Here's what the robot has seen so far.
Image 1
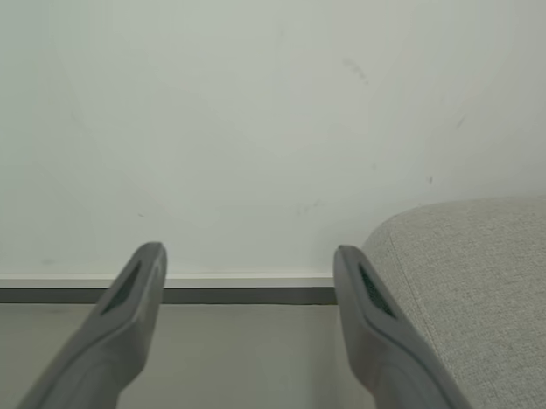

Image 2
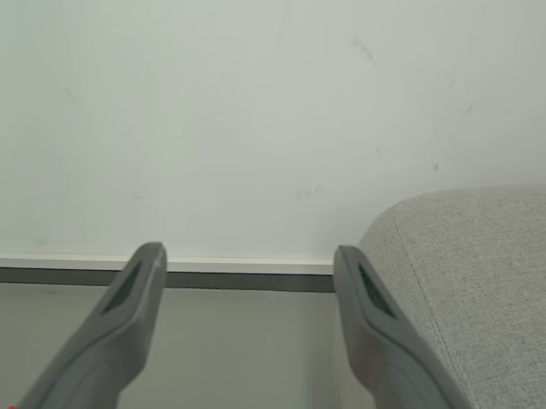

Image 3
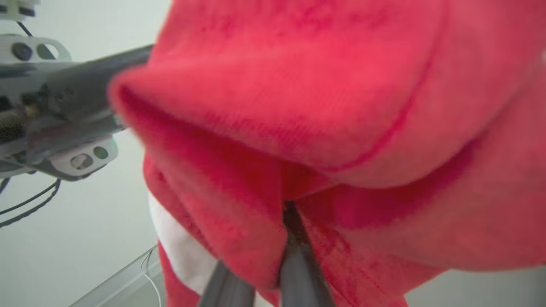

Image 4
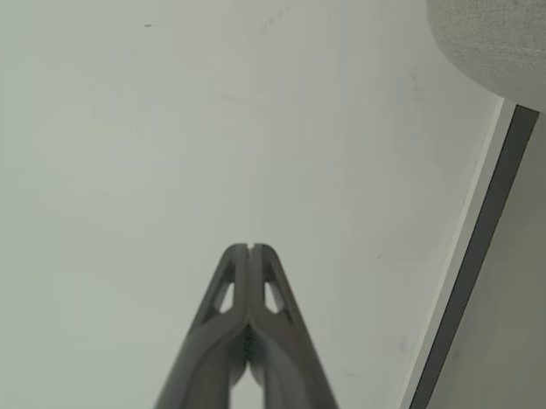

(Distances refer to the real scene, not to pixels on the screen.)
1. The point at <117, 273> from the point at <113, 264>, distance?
0.8 inches
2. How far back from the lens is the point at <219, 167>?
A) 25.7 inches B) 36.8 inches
A
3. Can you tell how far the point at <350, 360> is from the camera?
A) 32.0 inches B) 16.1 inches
A
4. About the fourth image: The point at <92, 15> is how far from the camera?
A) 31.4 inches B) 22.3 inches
B
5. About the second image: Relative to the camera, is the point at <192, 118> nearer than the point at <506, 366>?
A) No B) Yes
A
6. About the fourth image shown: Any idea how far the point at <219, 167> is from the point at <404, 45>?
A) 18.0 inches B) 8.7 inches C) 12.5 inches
C
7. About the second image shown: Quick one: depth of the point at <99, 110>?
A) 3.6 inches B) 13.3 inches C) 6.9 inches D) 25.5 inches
D
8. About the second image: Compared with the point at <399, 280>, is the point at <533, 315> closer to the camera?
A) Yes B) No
A
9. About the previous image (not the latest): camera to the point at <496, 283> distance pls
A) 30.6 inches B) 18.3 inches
B
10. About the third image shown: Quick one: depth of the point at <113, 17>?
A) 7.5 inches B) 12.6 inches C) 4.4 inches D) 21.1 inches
D
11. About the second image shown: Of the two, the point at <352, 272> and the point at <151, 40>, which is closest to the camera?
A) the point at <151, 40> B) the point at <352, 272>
B
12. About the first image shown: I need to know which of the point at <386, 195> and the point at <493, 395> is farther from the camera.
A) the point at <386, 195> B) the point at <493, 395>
A
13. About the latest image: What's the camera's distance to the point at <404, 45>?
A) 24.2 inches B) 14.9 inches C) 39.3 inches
A
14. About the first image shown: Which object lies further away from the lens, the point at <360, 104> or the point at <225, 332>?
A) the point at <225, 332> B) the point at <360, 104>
A
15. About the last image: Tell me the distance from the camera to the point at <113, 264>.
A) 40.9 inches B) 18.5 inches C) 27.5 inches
C
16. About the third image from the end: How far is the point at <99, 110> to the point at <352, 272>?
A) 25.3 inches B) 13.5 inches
A
